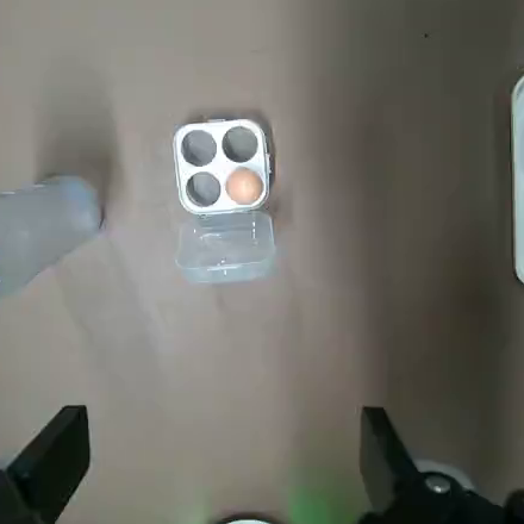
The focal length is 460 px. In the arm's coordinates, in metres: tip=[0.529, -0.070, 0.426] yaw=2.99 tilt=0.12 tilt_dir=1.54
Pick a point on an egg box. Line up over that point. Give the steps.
Egg box: at (219, 164)
Going straight down, the gripper lands at: (245, 227)
Gap right in the picture ≈ -0.029 m
Gap up in the picture ≈ 0.069 m
Picture right, in the arm's axes = (cos(yaw), sin(yaw)) = (cos(2.99), sin(2.99)) = (-0.989, 0.151)
Picture up, in the arm's axes = (-sin(yaw), cos(yaw)) = (-0.151, -0.989)
Move = gap right * picture right + gap up * picture up = -0.029 * (-0.989, 0.151) + 0.069 * (-0.151, -0.989) = (0.018, -0.073) m
Target = tip + move = (0.529, -0.070) + (0.018, -0.073) = (0.547, -0.143) m
Distance to move = sqrt(0.018^2 + (-0.073)^2) = 0.075 m
Already lined up (within 0.02 m)? 0.075 >= 0.02, so no
